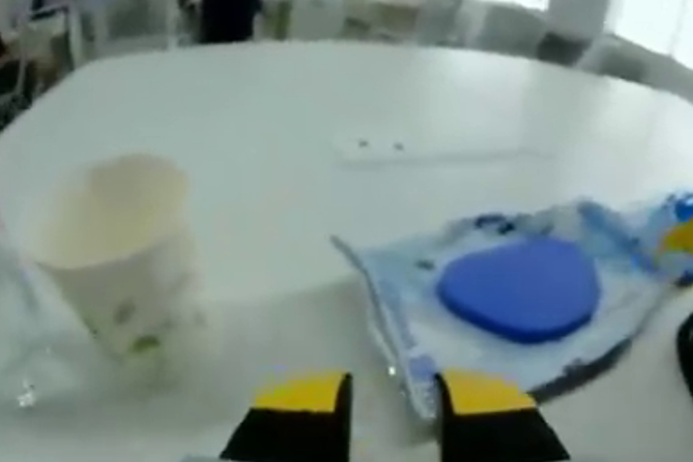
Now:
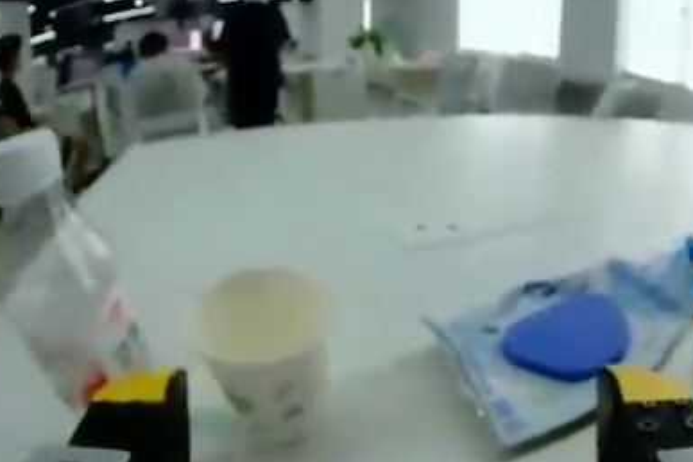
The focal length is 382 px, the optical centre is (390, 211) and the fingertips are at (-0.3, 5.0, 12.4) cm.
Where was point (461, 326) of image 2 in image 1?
[389, 256]
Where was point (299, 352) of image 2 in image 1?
[128, 255]
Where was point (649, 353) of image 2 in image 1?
[623, 317]
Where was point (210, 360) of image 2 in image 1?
[40, 265]
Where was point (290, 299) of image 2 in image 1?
[150, 192]
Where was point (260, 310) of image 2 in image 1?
[111, 205]
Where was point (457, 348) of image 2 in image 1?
[373, 282]
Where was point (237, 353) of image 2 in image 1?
[68, 257]
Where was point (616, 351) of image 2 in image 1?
[584, 310]
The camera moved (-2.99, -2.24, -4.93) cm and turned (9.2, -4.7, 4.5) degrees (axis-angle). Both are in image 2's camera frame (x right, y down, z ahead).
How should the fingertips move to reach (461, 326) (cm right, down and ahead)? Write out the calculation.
Same point in image 1: (389, 256)
Lens distortion: too large to triangulate
Depth by eye ~ 25.4 cm
Right of the camera ~ 4.9 cm
Down from the camera ~ 8.0 cm
Offset = (right, down, depth) - fingertips = (4.9, 8.0, 25.4) - (-0.3, 5.0, 12.4) = (5.2, 3.0, 13.0) cm
Between the fingers? no
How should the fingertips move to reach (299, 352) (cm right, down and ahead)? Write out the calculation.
Same point in image 1: (128, 255)
Lens distortion: too large to triangulate
Depth by eye ~ 14.4 cm
Right of the camera ~ -3.7 cm
Down from the camera ~ 5.7 cm
Offset = (right, down, depth) - fingertips = (-3.7, 5.7, 14.4) - (-0.3, 5.0, 12.4) = (-3.4, 0.7, 2.0) cm
Between the fingers? no
